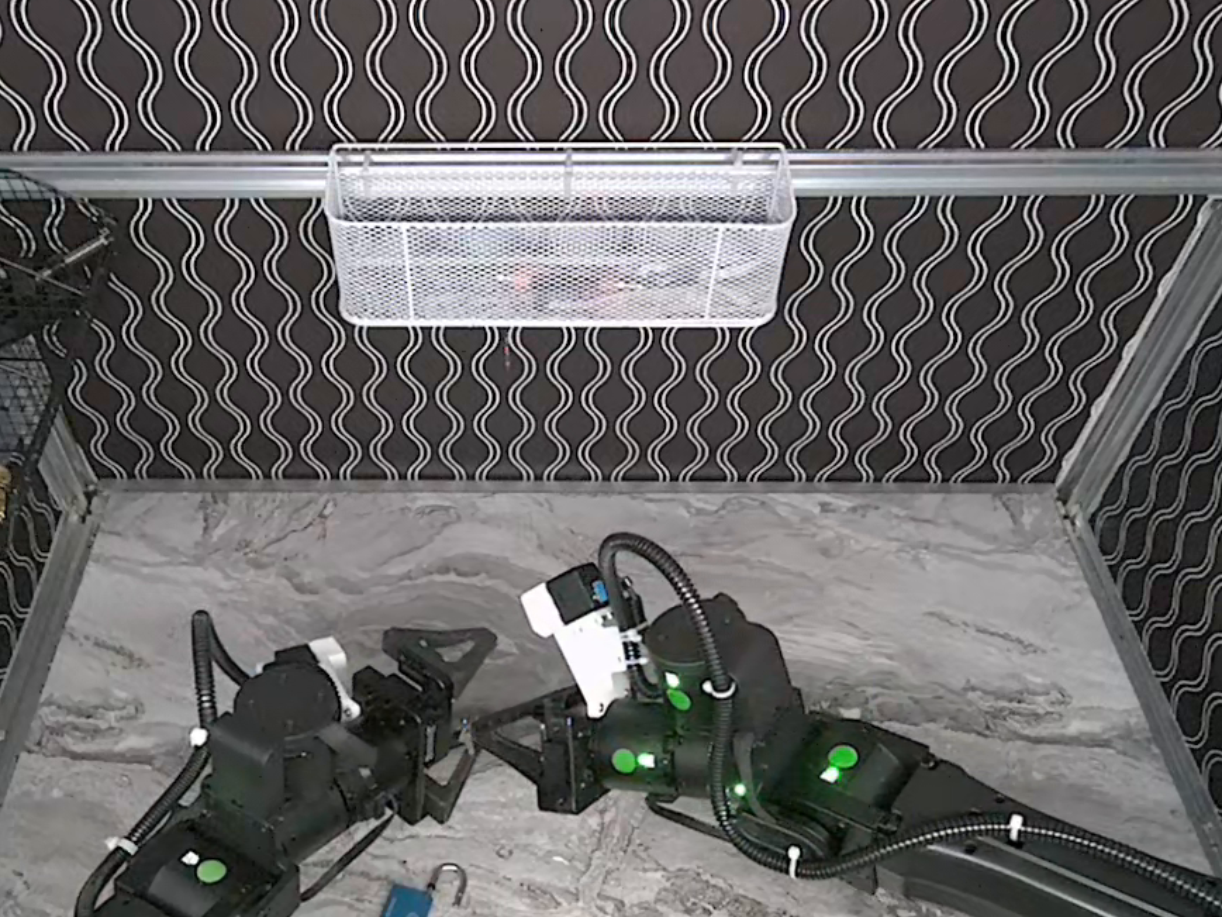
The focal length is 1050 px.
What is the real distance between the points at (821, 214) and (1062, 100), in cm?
21.5
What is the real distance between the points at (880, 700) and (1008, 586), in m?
0.232
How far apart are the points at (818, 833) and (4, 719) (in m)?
0.869
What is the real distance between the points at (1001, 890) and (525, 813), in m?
0.528
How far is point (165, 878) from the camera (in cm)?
57.2
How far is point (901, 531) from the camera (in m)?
1.185
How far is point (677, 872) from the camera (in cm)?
93.1
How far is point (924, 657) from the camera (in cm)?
107.7
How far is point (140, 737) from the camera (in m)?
1.020
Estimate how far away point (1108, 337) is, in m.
1.103
